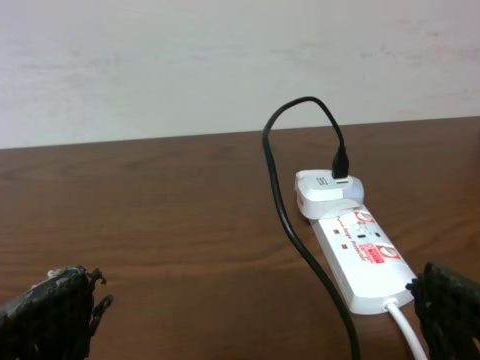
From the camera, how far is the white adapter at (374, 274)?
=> Estimated at 28.5 centimeters.
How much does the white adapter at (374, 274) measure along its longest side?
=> It comes to about 15.2 centimeters.
